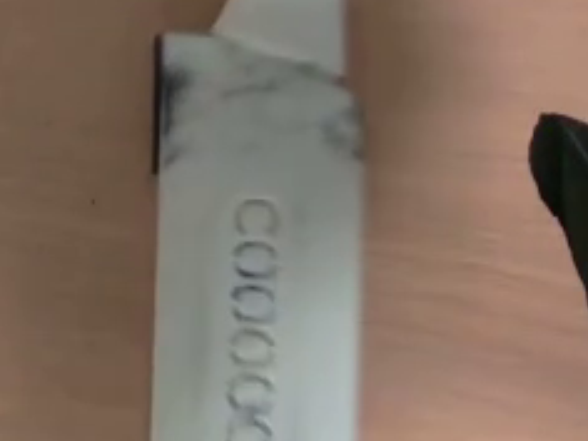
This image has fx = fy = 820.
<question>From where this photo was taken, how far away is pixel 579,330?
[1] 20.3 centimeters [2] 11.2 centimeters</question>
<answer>1</answer>
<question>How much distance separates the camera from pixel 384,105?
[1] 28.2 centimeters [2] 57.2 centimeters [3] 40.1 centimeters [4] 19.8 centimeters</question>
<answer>4</answer>
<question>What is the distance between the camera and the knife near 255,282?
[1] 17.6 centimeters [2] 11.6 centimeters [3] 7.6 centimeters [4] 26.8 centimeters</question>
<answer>1</answer>
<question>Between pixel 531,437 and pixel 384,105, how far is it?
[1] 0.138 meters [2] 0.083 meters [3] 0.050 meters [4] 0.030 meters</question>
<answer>2</answer>
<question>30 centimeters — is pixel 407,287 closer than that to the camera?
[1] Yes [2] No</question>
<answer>1</answer>
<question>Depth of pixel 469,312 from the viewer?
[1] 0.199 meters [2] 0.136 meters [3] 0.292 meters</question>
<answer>1</answer>
